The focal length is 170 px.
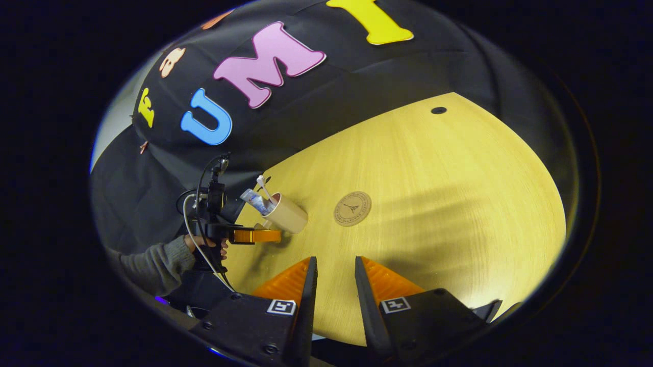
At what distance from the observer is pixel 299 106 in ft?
1.823

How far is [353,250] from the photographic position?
0.262 metres

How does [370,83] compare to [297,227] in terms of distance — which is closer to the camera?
[297,227]

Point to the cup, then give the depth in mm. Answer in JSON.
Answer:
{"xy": [286, 214], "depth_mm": 358}

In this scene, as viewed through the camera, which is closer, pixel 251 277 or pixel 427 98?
pixel 251 277

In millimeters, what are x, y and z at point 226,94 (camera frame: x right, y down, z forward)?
(-409, -436, 468)

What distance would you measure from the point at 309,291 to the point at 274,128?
2.339 feet

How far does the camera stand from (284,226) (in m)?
0.368

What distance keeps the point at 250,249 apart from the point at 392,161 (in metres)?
0.528

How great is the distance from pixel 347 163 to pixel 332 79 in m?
0.347

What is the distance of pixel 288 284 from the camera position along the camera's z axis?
0.098 metres

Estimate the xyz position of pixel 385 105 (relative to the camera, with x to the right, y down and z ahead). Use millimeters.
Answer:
(222, -355, 521)

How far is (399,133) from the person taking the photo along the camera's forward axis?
41.0 centimetres

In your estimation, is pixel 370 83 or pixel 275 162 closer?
pixel 370 83

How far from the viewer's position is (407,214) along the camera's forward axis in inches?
9.59

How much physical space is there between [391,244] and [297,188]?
39.6 centimetres

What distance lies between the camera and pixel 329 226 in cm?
34.1

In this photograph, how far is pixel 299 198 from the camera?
50.1 cm
